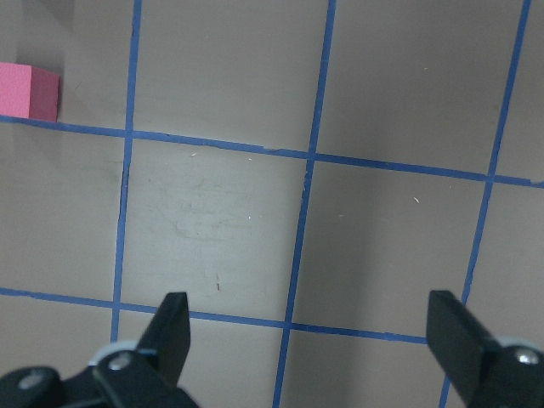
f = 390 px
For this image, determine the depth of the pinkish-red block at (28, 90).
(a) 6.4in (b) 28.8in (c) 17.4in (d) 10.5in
(c)
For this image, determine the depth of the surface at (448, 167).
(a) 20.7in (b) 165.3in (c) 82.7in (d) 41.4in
(a)
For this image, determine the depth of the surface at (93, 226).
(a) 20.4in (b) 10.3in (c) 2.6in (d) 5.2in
(a)
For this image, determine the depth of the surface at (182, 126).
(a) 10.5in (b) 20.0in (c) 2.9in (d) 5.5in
(b)
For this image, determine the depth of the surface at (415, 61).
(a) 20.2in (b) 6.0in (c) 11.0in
(a)
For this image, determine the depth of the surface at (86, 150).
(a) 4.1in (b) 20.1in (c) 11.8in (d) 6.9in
(b)
